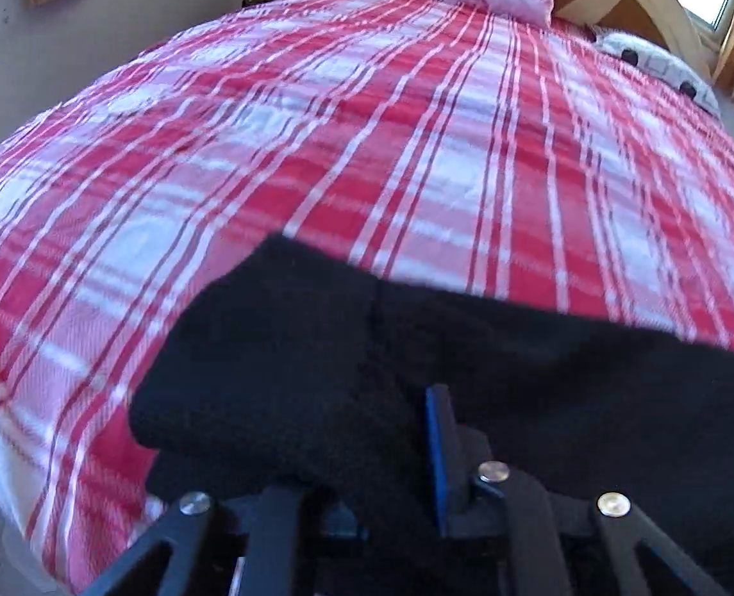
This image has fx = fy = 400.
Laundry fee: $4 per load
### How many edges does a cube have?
12 edges

### Now determine: the point at column 119, row 431 or the red plaid bedspread at column 416, row 149, which is farther from the camera?
The red plaid bedspread at column 416, row 149 is the more distant one.

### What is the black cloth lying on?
The black cloth is on the plaid bedspread.

### Give me the range from the camera to the point at column 82, row 279. Answer in centimetres.
18.7 cm or so.

### camera to the black pants at column 576, row 392 distance pls
Answer in centimetres.
Roughly 16.7 cm.

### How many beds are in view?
There is one bed in view.

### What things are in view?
Bed, plaid bedspread, black cloth, pillows, gripper, window

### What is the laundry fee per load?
$4

### What's the distance between the red plaid bedspread at column 416, row 149 and the point at column 119, row 431? Answer in centimetres.
Just about 28.8 cm.

